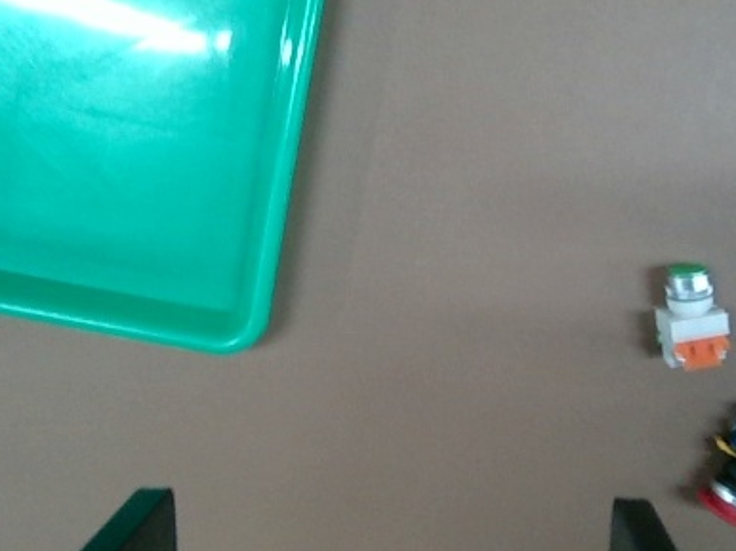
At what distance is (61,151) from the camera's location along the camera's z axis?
460mm

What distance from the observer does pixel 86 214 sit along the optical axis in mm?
469

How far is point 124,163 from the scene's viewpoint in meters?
0.460

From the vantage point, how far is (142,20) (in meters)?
0.439

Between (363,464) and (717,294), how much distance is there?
0.262m

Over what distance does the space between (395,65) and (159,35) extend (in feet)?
0.455

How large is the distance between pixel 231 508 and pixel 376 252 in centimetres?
20.3

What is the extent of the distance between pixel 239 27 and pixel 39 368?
0.826 ft

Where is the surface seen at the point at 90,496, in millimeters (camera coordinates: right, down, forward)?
(-184, 148, 516)

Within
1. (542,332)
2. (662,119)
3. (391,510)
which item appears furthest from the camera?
(391,510)

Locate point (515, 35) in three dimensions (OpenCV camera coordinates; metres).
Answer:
(0.088, -0.143, 0.431)

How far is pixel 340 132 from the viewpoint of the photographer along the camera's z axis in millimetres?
450

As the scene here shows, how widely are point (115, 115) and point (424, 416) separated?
0.884 feet

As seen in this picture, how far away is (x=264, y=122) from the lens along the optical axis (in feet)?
1.473

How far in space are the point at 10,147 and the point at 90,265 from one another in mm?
83

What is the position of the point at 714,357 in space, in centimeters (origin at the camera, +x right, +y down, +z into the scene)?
(21.7, 5.2, 44.5)

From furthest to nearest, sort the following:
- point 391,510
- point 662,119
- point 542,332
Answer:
1. point 391,510
2. point 542,332
3. point 662,119

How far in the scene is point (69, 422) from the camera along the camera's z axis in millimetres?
504

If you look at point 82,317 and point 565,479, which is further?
point 565,479

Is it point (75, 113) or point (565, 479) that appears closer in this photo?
point (75, 113)

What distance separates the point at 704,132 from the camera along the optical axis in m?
0.440

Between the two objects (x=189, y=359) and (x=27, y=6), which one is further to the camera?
(x=189, y=359)

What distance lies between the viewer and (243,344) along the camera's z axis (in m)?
0.459
